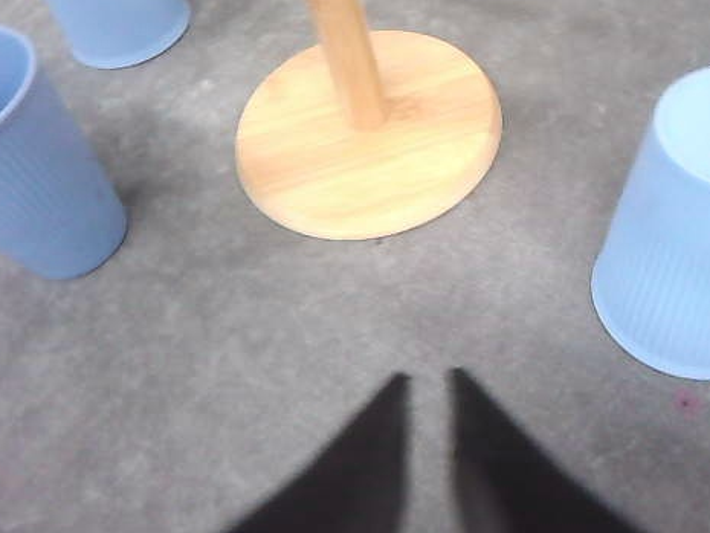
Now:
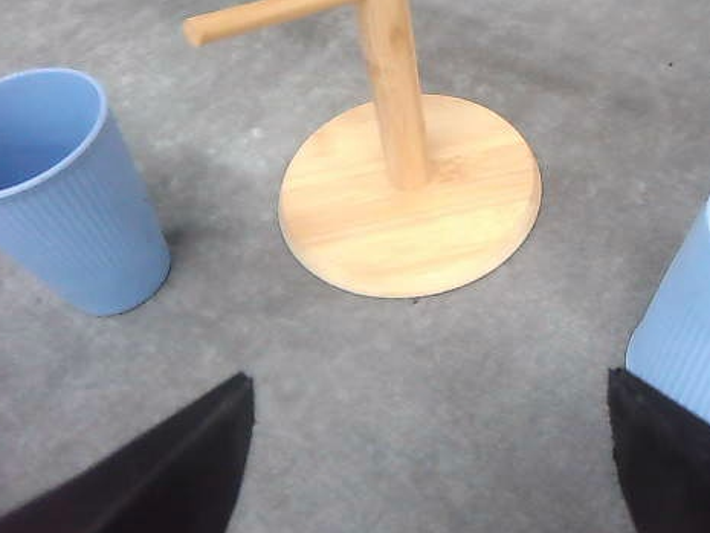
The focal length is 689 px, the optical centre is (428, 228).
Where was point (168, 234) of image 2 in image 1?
[123, 194]
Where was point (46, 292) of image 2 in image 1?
[2, 262]
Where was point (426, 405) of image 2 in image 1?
[395, 342]
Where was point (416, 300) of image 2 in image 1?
[379, 240]
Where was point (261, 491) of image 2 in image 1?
[235, 439]
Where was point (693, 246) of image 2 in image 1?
[645, 159]
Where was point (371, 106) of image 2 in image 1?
[321, 46]
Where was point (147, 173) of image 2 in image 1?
[96, 134]
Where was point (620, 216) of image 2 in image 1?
[581, 140]
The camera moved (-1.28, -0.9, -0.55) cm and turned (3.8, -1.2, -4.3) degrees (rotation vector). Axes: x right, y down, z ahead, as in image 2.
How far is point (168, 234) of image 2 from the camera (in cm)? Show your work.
Same point in image 1: (123, 194)
Lens distortion: small
Without the rotation = (123, 194) rotated by (-3.8, 1.2, 4.3) degrees = (142, 218)
Shift in x = 142 - 168 = -26 px
Pixels from centre = 142 - 428 = -286 px
Depth = (focal length * move right - pixels from centre * move ahead) / shift = (689 * (-1.28) - (-286) * (-0.55)) / (-26) = (-881.92 - 157.3) / (-26) = -1039.22 / (-26) = 40.0 cm
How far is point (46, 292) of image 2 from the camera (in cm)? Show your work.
Same point in image 1: (2, 262)
Lens distortion: small
Without the rotation = (2, 262) rotated by (-3.8, 1.2, 4.3) degrees = (17, 276)
Shift in x = 17 - 46 = -29 px
Pixels from centre = 17 - 428 = -411 px
Depth = (focal length * move right - pixels from centre * move ahead) / shift = (689 * (-1.28) - (-411) * (-0.55)) / (-29) = (-881.92 - 226.05) / (-29) = -1107.97 / (-29) = 38.2 cm
